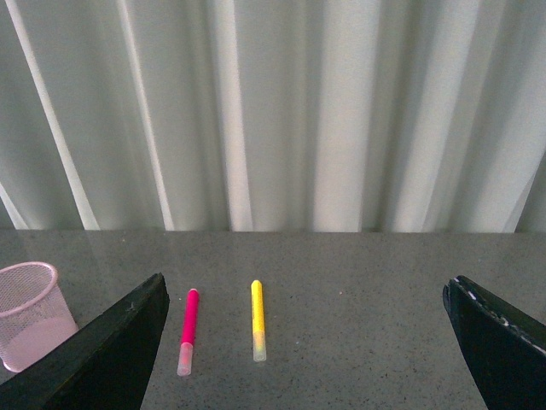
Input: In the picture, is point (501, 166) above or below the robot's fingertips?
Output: Above.
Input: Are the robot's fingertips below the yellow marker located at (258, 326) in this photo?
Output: No.
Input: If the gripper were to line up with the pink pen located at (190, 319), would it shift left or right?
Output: Left.
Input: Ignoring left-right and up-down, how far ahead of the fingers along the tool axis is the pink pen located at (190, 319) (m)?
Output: 0.239 m.
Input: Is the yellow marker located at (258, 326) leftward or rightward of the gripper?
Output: Left.
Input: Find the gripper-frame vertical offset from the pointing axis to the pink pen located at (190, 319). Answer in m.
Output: 0.282 m down.
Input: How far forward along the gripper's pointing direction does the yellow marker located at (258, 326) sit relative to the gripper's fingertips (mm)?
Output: 229 mm.
